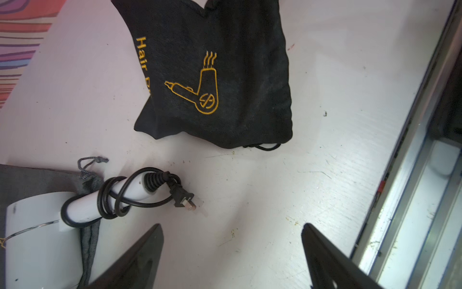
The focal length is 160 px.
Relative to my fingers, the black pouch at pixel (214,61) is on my left.
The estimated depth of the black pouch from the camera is 7 inches.
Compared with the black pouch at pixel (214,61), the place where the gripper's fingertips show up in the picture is lower.
